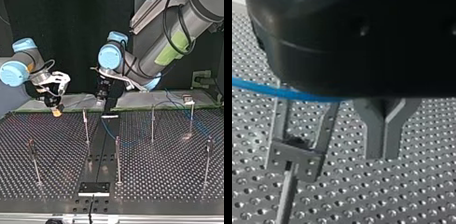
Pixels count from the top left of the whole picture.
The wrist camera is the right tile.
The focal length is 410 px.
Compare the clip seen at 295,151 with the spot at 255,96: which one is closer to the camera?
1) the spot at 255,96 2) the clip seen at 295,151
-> 2) the clip seen at 295,151
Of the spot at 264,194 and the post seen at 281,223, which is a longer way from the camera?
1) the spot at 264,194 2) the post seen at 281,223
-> 1) the spot at 264,194
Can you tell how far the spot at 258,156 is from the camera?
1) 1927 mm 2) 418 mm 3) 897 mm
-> 2) 418 mm
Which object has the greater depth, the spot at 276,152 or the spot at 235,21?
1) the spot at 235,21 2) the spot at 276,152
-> 1) the spot at 235,21
